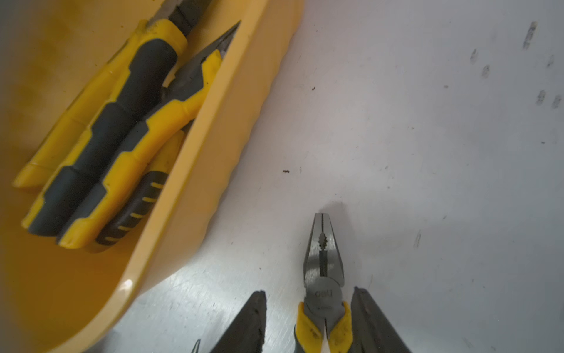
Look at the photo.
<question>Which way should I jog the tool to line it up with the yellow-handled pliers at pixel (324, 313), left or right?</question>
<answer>right</answer>
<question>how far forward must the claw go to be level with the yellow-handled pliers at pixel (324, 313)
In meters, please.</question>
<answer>0.007</answer>
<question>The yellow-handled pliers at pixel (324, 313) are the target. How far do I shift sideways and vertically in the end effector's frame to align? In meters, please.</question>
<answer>0.014 right; 0.023 down</answer>
